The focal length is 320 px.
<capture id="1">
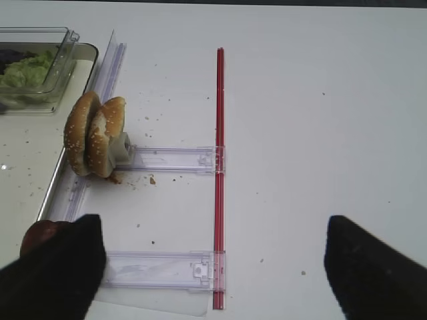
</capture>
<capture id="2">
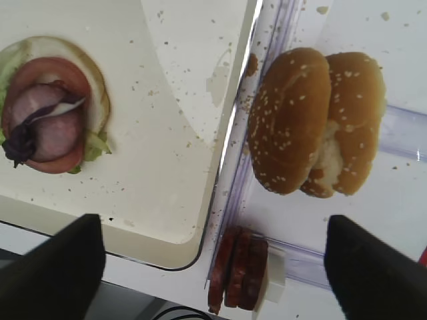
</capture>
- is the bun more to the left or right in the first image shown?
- left
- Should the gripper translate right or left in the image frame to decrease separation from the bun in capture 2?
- right
